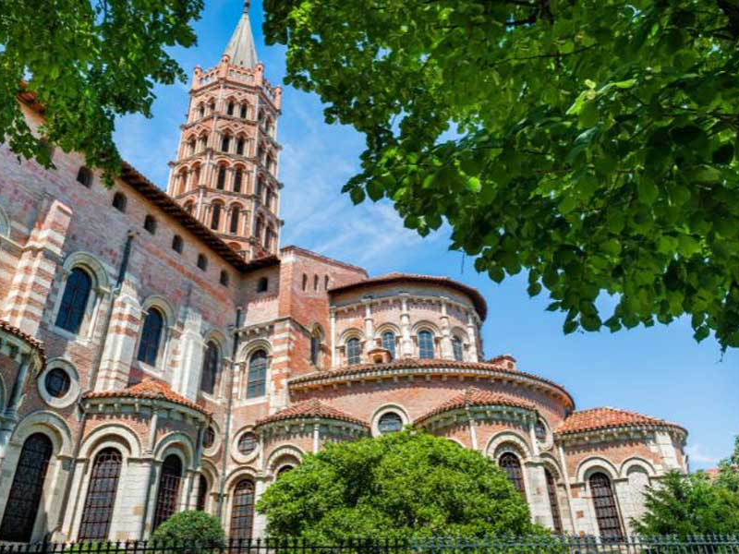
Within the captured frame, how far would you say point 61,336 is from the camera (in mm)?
18895

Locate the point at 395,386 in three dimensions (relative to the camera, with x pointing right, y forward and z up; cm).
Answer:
(115, 2296, -480)

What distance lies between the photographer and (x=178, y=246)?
25881 millimetres

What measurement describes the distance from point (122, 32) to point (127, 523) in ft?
50.9

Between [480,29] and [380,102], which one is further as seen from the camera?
[380,102]

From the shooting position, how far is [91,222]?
21.1 m

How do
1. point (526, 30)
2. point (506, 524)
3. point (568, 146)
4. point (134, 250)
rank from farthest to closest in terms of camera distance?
point (134, 250) → point (506, 524) → point (526, 30) → point (568, 146)

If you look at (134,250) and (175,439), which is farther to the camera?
(134,250)

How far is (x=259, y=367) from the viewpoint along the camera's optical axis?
26.8 m

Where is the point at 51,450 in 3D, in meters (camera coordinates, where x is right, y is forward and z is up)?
(-10.76, 17.50, -5.86)

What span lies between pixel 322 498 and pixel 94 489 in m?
9.12

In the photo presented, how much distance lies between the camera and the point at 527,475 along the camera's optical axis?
18649 mm

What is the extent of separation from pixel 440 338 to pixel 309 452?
12.9 metres

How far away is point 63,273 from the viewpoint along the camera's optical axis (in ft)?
63.1

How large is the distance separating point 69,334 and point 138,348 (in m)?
3.21

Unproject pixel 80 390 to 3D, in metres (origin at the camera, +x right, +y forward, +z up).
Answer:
(-10.57, 18.97, -4.14)

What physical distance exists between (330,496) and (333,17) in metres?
11.6

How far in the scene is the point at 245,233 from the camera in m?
41.3

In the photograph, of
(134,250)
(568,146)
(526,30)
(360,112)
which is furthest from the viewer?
(134,250)

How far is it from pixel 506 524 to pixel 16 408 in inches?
543

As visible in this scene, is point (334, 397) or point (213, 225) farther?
point (213, 225)

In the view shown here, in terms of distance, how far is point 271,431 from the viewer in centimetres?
2099

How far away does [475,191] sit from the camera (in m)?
4.75
